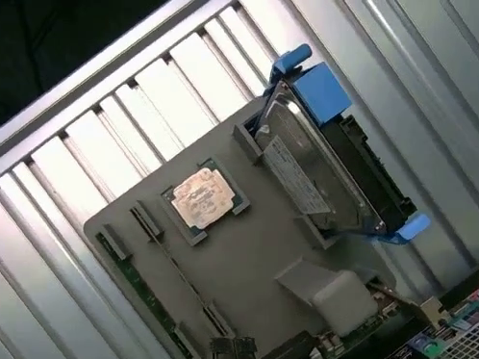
Q: Can you tell me if the square silver processor chip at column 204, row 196 is right or left of the hard drive in this shot?
A: left
Q: camera-relative depth of the square silver processor chip versus the hard drive: closer or farther?
A: farther
Q: Quick one: the square silver processor chip narrower than 10 cm? Yes or no?
A: yes
